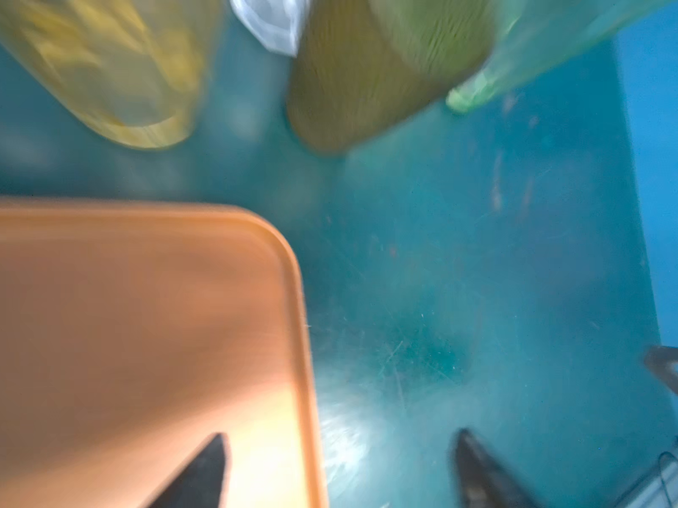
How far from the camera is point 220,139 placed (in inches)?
6.47

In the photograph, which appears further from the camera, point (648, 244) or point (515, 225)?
point (648, 244)

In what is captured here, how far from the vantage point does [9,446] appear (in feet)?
0.340

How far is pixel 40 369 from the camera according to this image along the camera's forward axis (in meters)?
0.112

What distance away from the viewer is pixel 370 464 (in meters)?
0.170

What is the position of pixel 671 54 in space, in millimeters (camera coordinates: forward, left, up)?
(446, -488, 272)

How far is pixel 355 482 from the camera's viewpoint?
163mm

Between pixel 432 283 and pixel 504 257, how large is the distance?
0.095 m

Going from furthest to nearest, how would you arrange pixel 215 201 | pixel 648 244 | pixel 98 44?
pixel 648 244 → pixel 215 201 → pixel 98 44

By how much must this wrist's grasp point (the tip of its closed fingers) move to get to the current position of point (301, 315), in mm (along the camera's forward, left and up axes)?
(73, 21, 25)

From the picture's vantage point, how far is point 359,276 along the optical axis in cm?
18.9

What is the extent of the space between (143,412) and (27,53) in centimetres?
12.8

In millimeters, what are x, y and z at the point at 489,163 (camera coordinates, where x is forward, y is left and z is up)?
(273, -141, 77)

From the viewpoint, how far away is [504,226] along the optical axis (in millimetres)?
269

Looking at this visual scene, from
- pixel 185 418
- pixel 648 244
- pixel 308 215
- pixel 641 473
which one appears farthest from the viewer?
pixel 648 244

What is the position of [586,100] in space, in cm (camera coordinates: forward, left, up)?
(38.4, -31.8, 18.3)

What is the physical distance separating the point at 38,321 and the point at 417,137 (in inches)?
9.72

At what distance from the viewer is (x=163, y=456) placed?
0.406 feet

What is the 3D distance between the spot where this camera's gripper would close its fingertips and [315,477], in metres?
0.086

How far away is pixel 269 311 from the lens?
15.6cm

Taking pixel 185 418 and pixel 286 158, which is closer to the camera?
pixel 185 418

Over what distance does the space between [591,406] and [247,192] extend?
1.318ft

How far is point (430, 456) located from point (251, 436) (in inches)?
5.11

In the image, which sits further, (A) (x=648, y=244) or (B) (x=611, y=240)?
(A) (x=648, y=244)

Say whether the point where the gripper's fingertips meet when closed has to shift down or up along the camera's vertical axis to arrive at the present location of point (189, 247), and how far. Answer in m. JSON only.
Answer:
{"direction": "up", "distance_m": 0.061}

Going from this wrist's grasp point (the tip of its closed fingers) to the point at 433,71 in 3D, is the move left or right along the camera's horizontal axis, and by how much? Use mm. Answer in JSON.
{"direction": "right", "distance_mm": 35}

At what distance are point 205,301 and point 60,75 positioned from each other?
92mm
